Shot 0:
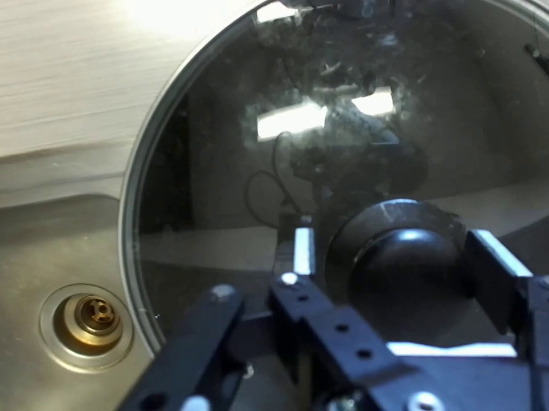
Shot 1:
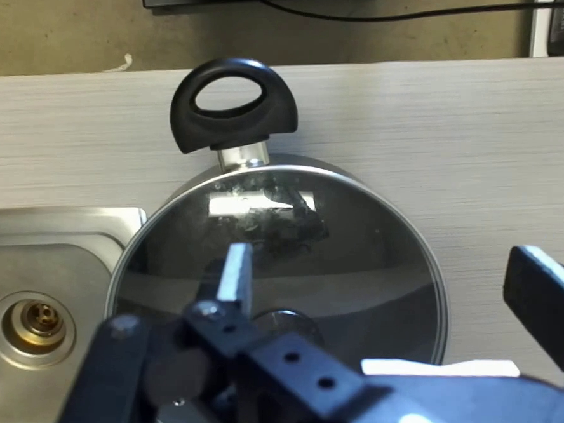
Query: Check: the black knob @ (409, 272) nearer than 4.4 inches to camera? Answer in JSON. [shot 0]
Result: {"value": false}
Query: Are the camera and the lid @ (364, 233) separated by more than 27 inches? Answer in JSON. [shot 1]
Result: {"value": false}
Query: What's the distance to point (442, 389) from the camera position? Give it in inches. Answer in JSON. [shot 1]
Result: {"value_in": 3.6}
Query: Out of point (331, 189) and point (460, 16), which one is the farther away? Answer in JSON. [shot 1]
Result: {"value": "point (460, 16)"}
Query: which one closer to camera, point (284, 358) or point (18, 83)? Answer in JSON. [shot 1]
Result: {"value": "point (284, 358)"}
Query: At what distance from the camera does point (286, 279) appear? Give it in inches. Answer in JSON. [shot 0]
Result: {"value_in": 4.8}
